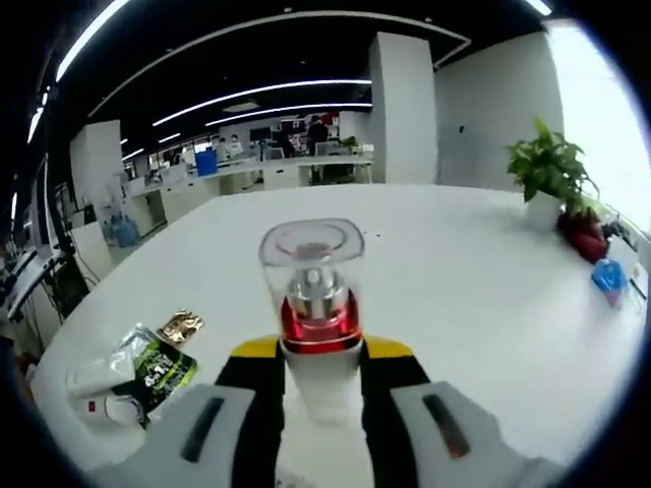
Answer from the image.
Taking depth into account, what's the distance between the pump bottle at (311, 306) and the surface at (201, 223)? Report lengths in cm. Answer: Just about 69 centimetres.
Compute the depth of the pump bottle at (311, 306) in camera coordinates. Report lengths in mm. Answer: Somewhere near 80 millimetres.
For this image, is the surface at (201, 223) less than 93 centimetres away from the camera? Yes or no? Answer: yes
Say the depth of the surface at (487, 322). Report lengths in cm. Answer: It's about 20 centimetres away.
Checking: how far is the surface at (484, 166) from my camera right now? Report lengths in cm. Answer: Roughly 195 centimetres.
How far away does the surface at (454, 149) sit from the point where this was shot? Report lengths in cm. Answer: About 246 centimetres from the camera.
